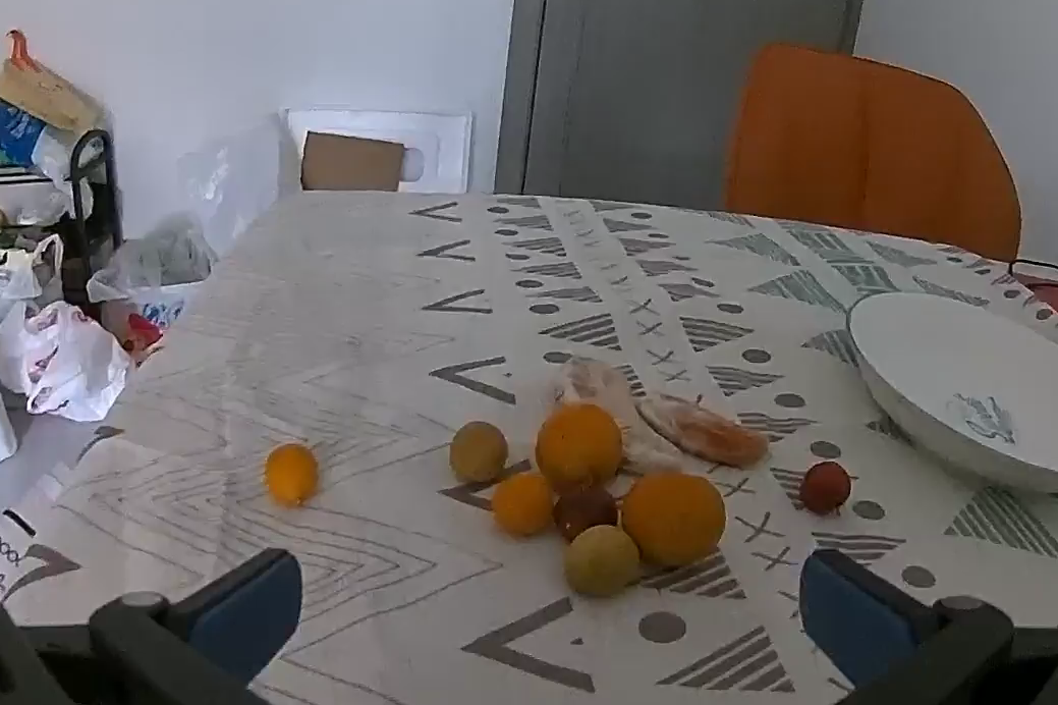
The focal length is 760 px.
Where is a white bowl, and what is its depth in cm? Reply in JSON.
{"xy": [978, 387], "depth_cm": 45.5}
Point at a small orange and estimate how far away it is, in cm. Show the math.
Location: (581, 442)
Edge pixels: (536, 446), (622, 446)
Size in pixels = 622 - 536 = 86 px
Actual size ≈ 3.8 cm
Distance from the camera = focal length * actual size / size in pixels = 760 * 3.8 / 86 = 33.6 cm
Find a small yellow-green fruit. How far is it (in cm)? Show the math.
Location: (604, 561)
Edge pixels: (565, 560), (639, 560)
Size in pixels = 639 - 565 = 74 px
Actual size ≈ 2.8 cm
Distance from the camera = focal length * actual size / size in pixels = 760 * 2.8 / 74 = 28.8 cm
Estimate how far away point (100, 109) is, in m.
1.58
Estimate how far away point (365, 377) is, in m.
0.39
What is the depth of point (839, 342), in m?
0.49
